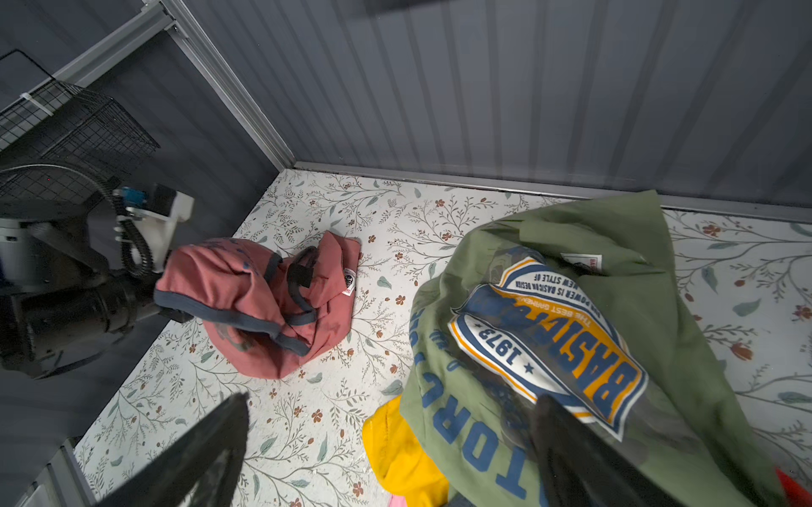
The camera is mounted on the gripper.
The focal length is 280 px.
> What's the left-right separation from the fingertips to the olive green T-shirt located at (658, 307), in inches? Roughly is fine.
Something like 9 inches to the right.
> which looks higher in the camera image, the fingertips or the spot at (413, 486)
The fingertips are higher in the camera image.
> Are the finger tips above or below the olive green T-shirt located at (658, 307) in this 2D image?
In the 2D image, the finger tips are below the olive green T-shirt located at (658, 307).
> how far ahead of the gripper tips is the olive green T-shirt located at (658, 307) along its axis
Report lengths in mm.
Roughly 134 millimetres.
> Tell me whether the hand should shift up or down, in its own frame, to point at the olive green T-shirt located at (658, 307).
Shift down.
